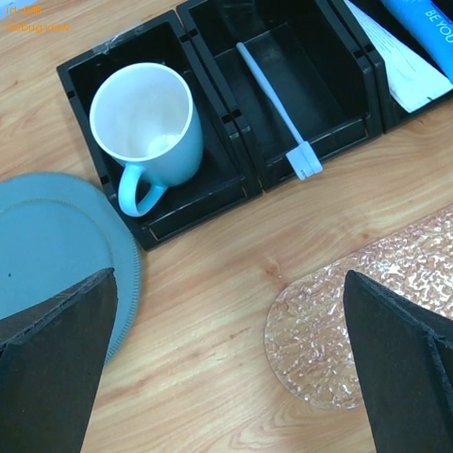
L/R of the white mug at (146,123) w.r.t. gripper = left
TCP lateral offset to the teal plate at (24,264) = left by 8.1 in
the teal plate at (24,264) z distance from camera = 15.9 in
